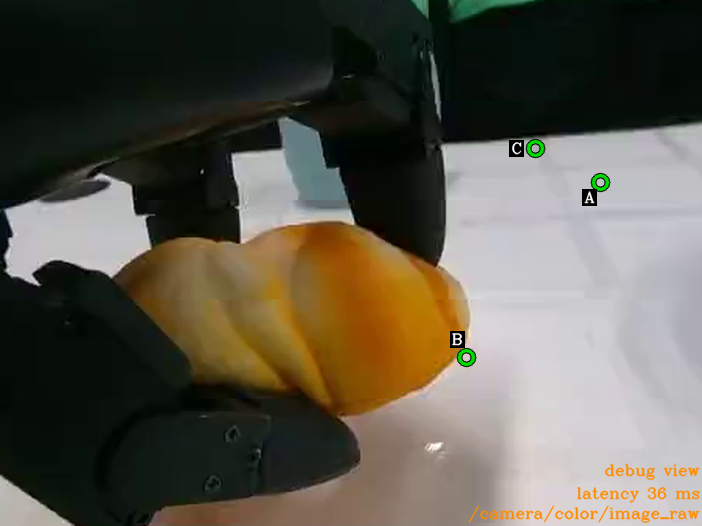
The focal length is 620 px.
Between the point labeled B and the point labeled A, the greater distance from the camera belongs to the point labeled A.
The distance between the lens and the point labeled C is 48 cm.
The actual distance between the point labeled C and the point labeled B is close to 30 cm.
